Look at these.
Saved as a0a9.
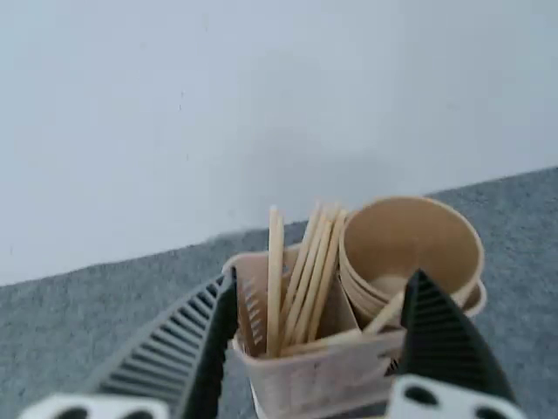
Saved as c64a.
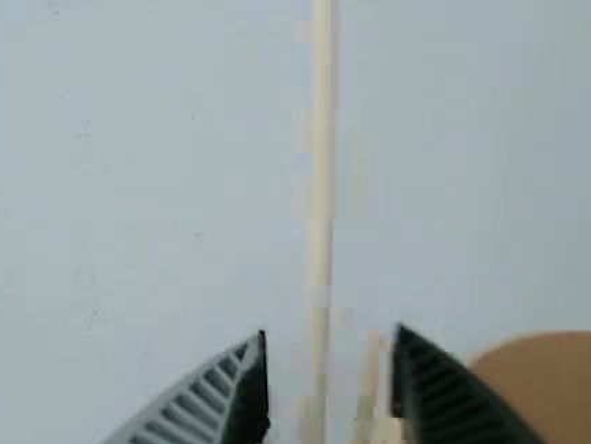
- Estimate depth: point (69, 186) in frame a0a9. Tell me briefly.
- 375 millimetres, roughly.
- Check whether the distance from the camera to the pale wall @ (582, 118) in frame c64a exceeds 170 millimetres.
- yes
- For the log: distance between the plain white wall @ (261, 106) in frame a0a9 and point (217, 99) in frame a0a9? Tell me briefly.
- Just about 39 millimetres.
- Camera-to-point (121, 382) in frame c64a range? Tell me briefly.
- 312 millimetres.
